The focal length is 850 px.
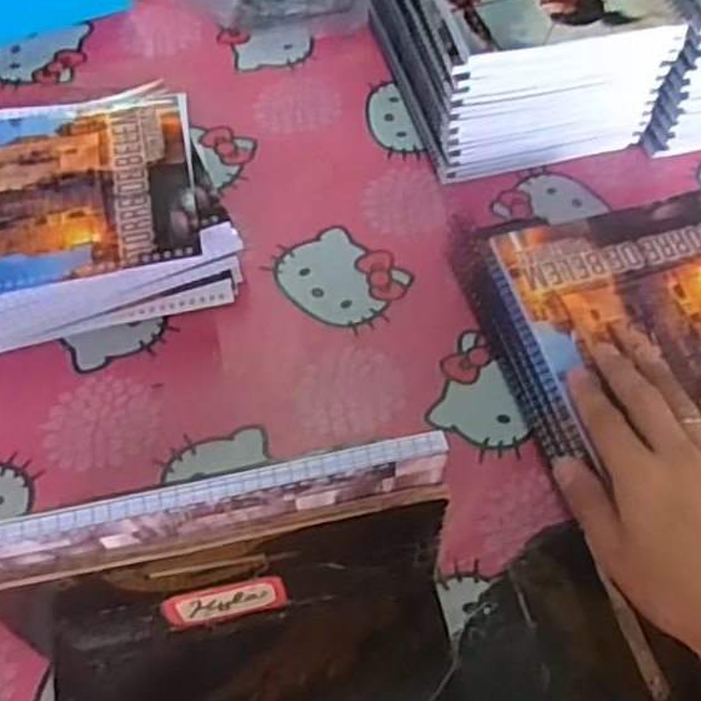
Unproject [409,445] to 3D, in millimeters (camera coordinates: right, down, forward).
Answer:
(24, 38, 340)

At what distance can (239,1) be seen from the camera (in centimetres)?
70.7

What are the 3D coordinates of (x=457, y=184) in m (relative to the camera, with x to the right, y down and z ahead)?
(0.080, -0.122, 0.627)

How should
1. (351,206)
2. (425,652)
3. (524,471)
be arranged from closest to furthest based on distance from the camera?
(425,652) < (524,471) < (351,206)

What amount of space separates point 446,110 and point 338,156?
11.0cm

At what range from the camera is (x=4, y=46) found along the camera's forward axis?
0.723m

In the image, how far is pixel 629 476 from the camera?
1.321 ft

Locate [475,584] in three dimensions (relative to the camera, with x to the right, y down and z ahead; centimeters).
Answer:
(6.9, 12.9, 46.3)

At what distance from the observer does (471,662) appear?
1.447ft

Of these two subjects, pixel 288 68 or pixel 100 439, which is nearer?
pixel 100 439

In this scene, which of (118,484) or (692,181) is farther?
(692,181)

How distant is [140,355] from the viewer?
55.3cm

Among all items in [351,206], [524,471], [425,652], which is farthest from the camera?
[351,206]

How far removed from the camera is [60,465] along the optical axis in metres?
0.512

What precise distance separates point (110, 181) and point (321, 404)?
193 mm

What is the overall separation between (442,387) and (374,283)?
9.3 cm

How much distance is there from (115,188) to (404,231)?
19.3cm

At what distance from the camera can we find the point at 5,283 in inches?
20.05

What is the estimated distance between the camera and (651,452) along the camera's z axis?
15.95 inches

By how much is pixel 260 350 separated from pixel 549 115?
25.8 centimetres

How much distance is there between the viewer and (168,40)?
728 mm

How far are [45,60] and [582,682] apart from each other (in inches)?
24.17

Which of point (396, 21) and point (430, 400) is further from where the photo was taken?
point (396, 21)
